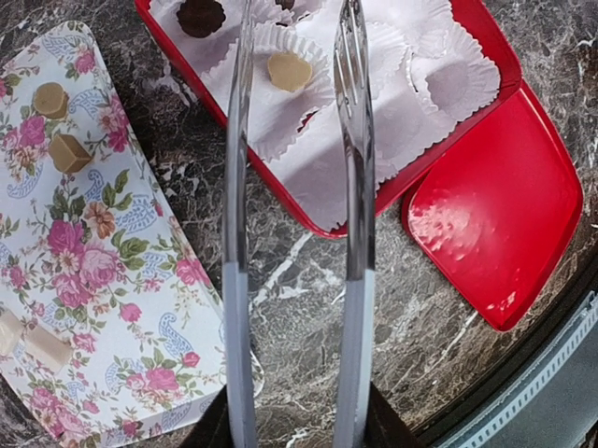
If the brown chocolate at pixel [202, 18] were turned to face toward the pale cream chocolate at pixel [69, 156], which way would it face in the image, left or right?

Left

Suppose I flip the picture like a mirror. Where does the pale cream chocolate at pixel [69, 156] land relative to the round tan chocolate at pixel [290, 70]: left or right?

Right

